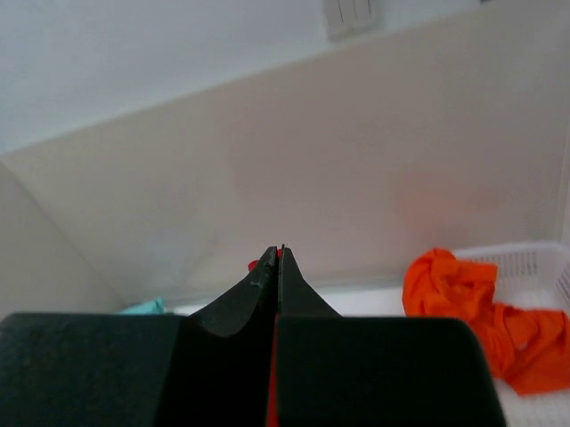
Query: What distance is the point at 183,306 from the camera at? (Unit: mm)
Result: It's about 1008 mm away.
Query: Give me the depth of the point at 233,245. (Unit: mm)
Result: 873 mm.
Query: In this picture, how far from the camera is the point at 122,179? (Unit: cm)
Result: Roughly 79.7 cm from the viewpoint.
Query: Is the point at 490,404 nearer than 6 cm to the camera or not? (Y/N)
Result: Y
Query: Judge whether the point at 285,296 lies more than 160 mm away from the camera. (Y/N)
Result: N
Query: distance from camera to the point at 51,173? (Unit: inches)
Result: 32.3 in or so.
